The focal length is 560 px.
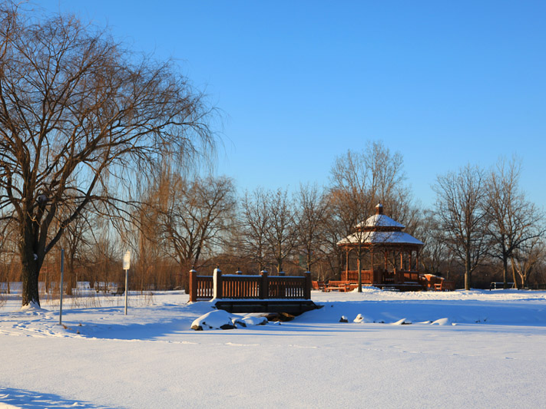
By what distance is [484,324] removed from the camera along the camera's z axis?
724 inches

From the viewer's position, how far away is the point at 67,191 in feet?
57.5

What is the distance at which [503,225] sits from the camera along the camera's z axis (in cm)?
4478

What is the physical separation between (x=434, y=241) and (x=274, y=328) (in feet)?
162

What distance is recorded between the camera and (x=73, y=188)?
17.1 meters

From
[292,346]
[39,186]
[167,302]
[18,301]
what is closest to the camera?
[292,346]

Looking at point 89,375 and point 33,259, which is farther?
point 33,259

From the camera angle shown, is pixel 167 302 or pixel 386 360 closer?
pixel 386 360

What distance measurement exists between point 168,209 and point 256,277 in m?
5.83

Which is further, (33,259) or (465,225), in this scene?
(465,225)

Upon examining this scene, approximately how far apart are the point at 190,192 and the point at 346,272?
41.1ft

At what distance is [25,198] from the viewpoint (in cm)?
1618

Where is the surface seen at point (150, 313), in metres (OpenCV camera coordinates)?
(-3.88, 3.46, 17.94)

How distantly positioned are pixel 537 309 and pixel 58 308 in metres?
17.6

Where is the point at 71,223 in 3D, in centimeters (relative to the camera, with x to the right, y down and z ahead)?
(-624, 59, 1747)

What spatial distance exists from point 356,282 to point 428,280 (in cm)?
591

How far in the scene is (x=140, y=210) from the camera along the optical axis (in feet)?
56.7

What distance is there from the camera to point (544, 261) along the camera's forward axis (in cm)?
7201

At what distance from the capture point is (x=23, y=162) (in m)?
16.1

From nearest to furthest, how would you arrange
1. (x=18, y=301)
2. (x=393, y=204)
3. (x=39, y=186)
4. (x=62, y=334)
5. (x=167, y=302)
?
(x=62, y=334)
(x=39, y=186)
(x=167, y=302)
(x=18, y=301)
(x=393, y=204)

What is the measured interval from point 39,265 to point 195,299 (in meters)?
6.06

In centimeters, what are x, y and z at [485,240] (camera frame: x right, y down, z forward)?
(1735, 295, 4600)

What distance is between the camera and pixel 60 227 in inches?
659
